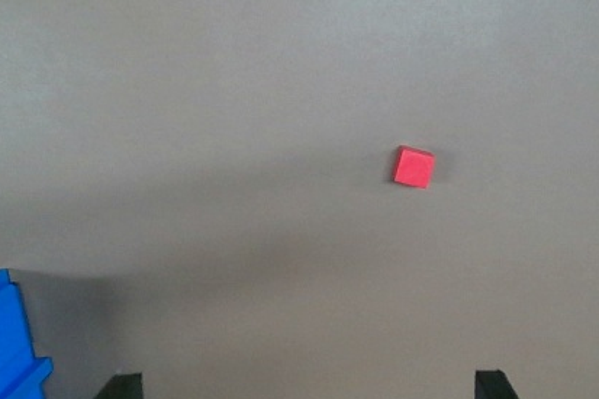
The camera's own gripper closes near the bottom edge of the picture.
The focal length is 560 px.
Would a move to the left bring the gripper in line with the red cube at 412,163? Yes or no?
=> No.
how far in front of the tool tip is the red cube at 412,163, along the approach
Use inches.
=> Roughly 17.2 inches.
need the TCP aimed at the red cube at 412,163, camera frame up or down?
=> Nudge it up.
